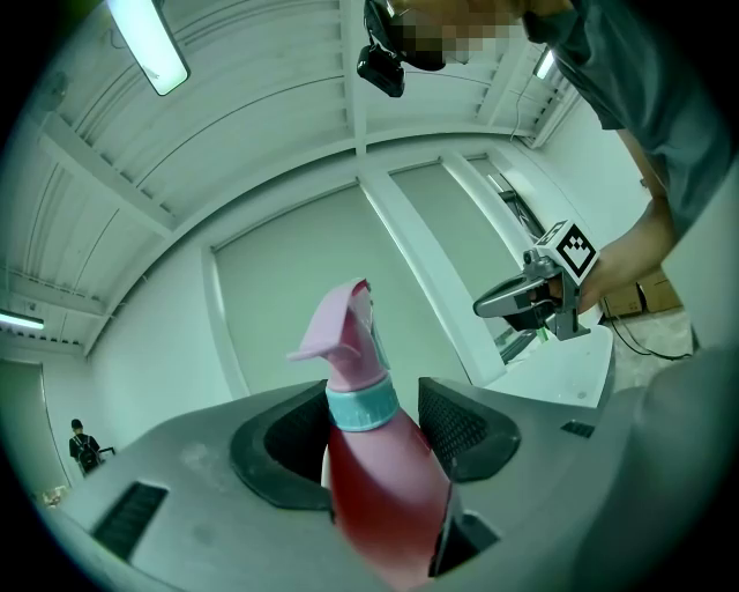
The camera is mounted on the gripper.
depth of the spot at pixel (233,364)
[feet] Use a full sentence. The distance between the lens and the spot at pixel (233,364) is 3.4 ft.
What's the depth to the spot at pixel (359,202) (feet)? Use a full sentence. The spot at pixel (359,202) has a depth from the camera of 4.8 ft.
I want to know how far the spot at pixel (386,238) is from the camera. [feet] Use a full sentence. From the lens, the spot at pixel (386,238) is about 4.5 ft away.
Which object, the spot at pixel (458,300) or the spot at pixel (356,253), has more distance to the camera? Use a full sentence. Comparing how far the spot at pixel (458,300) and the spot at pixel (356,253) are from the camera, the farther is the spot at pixel (356,253).
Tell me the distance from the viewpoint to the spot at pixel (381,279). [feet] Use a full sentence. Seen from the camera, the spot at pixel (381,279) lies at a depth of 4.3 ft.
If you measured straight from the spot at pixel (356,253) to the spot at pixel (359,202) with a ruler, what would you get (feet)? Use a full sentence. The distance from the spot at pixel (356,253) to the spot at pixel (359,202) is 1.7 ft.
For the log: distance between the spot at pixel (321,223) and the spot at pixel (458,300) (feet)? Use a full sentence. In the real scene, the spot at pixel (321,223) and the spot at pixel (458,300) are separated by 4.1 ft, point to point.
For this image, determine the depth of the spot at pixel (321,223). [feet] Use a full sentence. The spot at pixel (321,223) lies at roughly 4.6 ft from the camera.
